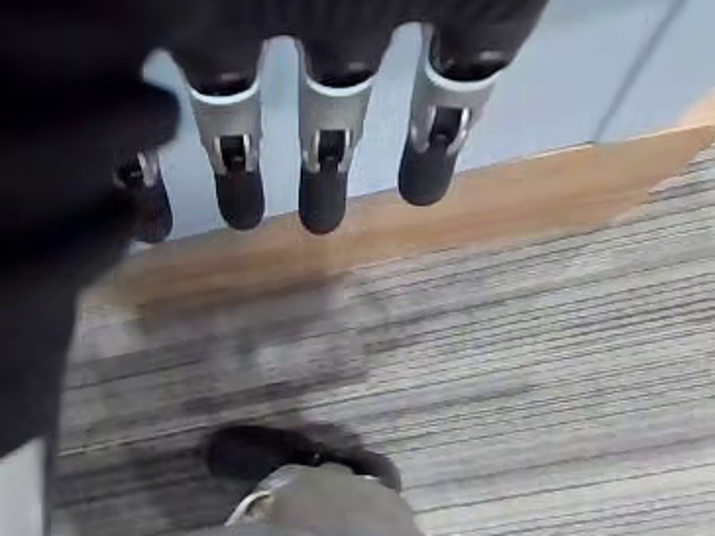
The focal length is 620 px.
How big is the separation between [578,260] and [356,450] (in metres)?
0.27

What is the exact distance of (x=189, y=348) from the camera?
0.60 metres

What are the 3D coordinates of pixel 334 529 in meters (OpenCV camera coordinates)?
(-0.009, 0.113, 0.263)

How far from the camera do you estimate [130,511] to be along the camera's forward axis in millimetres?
564

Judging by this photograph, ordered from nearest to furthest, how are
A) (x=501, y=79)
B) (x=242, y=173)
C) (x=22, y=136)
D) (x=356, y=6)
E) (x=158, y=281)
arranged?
(x=22, y=136)
(x=356, y=6)
(x=242, y=173)
(x=501, y=79)
(x=158, y=281)

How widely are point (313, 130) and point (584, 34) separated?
0.562 feet

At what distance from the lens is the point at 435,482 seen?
0.58 meters

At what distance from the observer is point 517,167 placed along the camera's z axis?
44.6 cm

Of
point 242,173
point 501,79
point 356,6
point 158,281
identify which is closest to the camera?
point 356,6

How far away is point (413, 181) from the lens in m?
0.18

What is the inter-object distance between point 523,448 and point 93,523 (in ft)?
1.37

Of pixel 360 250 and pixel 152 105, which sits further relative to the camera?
pixel 360 250

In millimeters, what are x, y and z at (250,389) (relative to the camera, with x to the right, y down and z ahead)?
(-104, 119, 594)

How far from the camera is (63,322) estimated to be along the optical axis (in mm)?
61

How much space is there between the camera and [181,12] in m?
0.06

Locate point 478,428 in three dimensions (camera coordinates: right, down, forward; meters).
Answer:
(0.110, 0.150, 0.592)

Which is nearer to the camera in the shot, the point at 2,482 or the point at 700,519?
the point at 2,482

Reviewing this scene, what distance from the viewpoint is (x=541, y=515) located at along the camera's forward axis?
57.8 centimetres

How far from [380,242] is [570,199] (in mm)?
149

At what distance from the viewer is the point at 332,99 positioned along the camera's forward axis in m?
0.13

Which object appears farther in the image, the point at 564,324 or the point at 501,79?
the point at 564,324

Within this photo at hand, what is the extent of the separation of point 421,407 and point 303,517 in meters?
0.33

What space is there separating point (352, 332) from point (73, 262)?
0.56 metres
